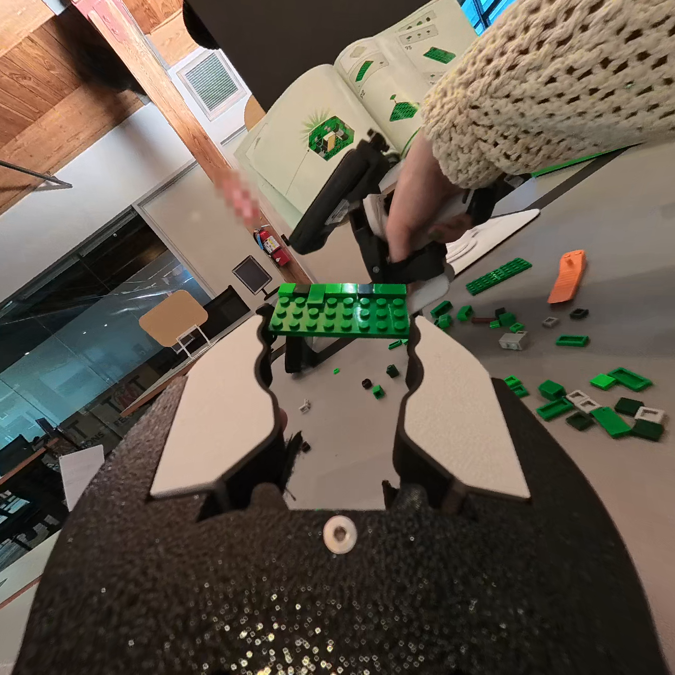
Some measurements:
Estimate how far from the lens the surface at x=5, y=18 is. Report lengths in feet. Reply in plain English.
The range from the camera to the surface at x=5, y=18 is 5.9ft.
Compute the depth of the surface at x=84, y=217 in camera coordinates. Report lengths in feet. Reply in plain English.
The surface at x=84, y=217 has a depth from the camera of 10.7ft.
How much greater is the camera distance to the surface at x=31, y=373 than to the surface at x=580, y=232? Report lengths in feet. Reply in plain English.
With the surface at x=580, y=232 set to zero depth, the surface at x=31, y=373 sits at 11.2ft.
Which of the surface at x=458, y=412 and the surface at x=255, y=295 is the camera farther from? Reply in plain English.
Given the surface at x=458, y=412 and the surface at x=255, y=295, the farther one from the lens is the surface at x=255, y=295.
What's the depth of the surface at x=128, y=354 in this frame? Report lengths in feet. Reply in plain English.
The distance between the lens and the surface at x=128, y=354 is 12.6ft.
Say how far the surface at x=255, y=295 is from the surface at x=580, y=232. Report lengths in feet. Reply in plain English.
Going straight from the surface at x=255, y=295 to the surface at x=580, y=232 covers 11.7ft.
